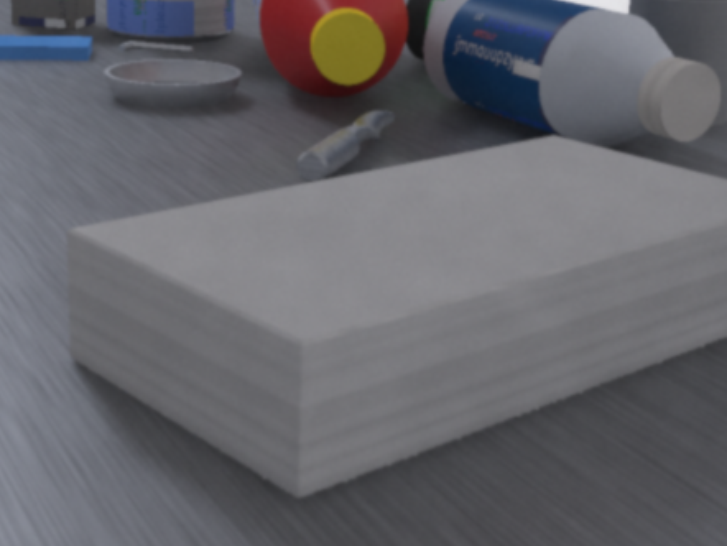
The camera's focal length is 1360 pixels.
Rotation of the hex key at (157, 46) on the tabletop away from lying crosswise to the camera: 16°
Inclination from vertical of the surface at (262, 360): 0°
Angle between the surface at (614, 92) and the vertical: 2°
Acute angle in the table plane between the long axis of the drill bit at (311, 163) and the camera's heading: 17°
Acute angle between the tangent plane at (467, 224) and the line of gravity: 90°
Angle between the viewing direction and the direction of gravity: 71°
